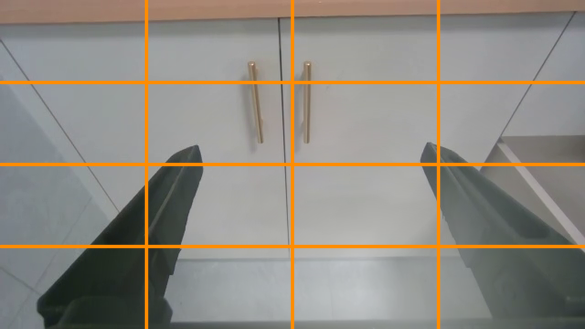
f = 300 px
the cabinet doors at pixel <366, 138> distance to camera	55.0 cm.
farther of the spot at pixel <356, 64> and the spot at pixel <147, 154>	The spot at pixel <147, 154>.
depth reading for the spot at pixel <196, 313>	86.2 cm.
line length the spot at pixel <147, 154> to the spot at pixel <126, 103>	11.4 cm.
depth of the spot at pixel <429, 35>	41.6 cm.
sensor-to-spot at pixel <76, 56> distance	43.4 cm.
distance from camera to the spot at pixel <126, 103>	49.2 cm.
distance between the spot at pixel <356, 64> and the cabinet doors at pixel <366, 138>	15.1 cm.
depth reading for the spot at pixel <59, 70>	45.1 cm.
